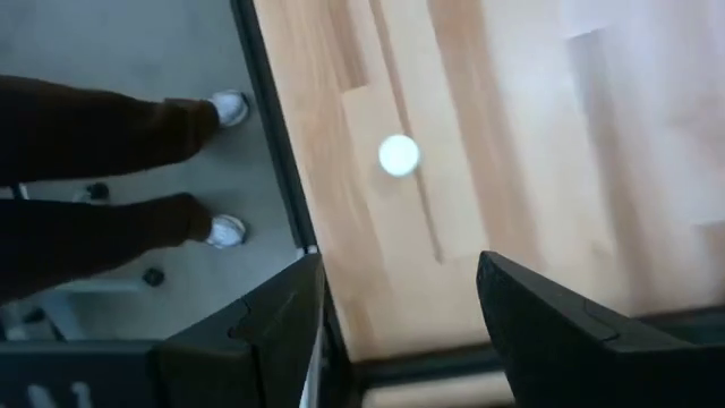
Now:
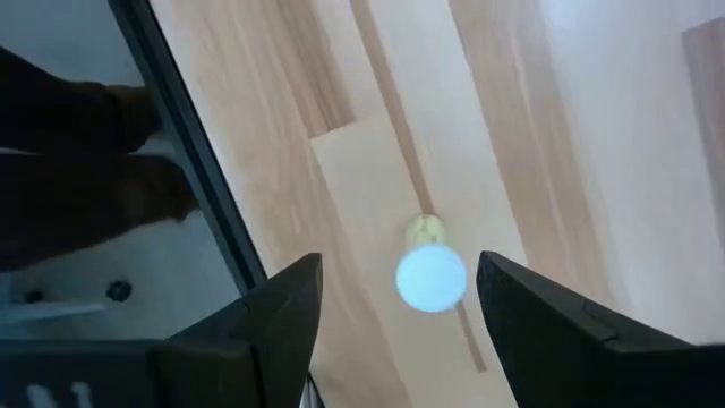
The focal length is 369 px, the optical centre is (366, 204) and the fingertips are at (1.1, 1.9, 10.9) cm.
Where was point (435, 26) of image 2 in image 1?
[421, 28]
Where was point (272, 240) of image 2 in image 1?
[309, 160]
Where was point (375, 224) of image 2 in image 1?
[376, 152]
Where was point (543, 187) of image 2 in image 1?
[485, 136]
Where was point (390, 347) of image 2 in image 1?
[379, 241]
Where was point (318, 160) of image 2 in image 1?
[344, 108]
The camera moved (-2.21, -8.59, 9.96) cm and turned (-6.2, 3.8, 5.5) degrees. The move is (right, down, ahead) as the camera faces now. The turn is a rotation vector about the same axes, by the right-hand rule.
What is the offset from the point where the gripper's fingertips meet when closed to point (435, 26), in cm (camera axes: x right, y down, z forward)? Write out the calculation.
Same point in image 1: (421, 28)
Lens distortion: small
With the camera's turn undone = (421, 28) rotated by (6.2, -3.8, -5.5) degrees = (379, -26)
Shift in x = 379 - 435 = -56 px
Pixels from centre = 379 - 366 = 13 px
Depth = (focal length * move right - pixels from centre * move ahead) / shift = (369 * (-2.21) - 13 * 9.96) / (-56) = (-815.49 - 129.48) / (-56) = -944.97 / (-56) = 16.9 cm
Right of the camera = (x - centre x) * depth / focal length = (435 - 366) * 16.9 / 369 = 3.2 cm
Down from the camera = (y - centre y) * depth / focal length = (26 - 204) * 16.9 / 369 = -8.2 cm
Offset = (right, down, depth) - fingertips = (3.2, -8.2, 16.9) - (1.1, 1.9, 10.9) = (2.1, -10.1, 6.0) cm
Between the fingers? no
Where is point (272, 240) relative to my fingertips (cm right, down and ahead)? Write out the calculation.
Same point in image 1: (309, 160)
Lens distortion: small
With the camera's turn undone = (309, 160) rotated by (6.2, -3.8, -5.5) degrees = (276, 125)
Shift in y = 125 - 240 = -115 px
Pixels from centre = 125 - 204 = -79 px
Depth = (focal length * move down - pixels from centre * move ahead) / shift = (369 * (-8.59) - (-79) * 9.96) / (-115) = (-3169.71 - (-786.84)) / (-115) = -2382.87 / (-115) = 20.7 cm
Right of the camera = (x - centre x) * depth / focal length = (272 - 366) * 20.7 / 369 = -5.3 cm
Down from the camera = (y - centre y) * depth / focal length = (240 - 204) * 20.7 / 369 = 2.0 cm
Offset = (right, down, depth) - fingertips = (-5.3, 2.0, 20.7) - (1.1, 1.9, 10.9) = (-6.4, 0.1, 9.8) cm
Between the fingers? no
